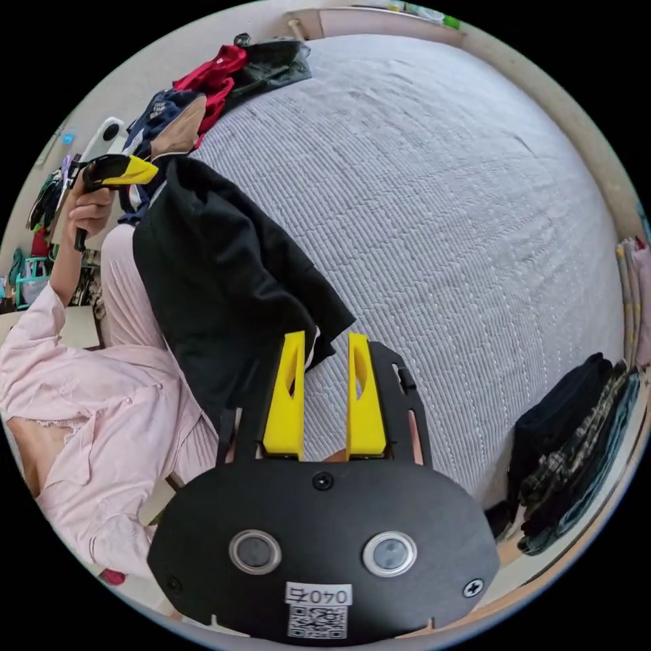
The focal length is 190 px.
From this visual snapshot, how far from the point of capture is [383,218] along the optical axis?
251 millimetres

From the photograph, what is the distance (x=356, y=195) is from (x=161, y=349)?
616 millimetres

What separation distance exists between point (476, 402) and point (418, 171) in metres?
0.417

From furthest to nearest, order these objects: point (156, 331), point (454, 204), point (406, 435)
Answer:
point (156, 331)
point (454, 204)
point (406, 435)

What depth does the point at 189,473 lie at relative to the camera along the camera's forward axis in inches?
13.07

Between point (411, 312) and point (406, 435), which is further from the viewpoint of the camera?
point (411, 312)

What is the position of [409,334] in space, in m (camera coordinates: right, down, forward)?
(0.126, 0.002, 0.267)

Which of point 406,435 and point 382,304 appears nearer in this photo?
point 406,435

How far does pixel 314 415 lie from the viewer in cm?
29.3

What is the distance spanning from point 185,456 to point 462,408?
0.657 metres

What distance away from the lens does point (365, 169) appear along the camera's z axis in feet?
0.793

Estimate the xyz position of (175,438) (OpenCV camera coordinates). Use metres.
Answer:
(-0.410, 0.287, 0.375)

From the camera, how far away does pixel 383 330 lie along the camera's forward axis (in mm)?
270

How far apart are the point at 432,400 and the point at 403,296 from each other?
6.91 inches

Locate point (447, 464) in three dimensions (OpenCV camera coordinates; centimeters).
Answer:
(24.3, 26.0, 27.9)

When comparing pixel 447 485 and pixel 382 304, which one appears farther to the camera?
pixel 382 304

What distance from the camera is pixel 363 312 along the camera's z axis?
269 millimetres

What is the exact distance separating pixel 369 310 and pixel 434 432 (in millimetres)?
243

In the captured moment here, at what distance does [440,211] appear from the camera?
238 mm

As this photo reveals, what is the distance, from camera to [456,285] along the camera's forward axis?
0.832 ft

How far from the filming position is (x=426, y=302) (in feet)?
0.855

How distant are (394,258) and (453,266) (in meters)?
0.099

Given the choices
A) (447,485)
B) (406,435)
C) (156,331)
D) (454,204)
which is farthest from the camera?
(156,331)
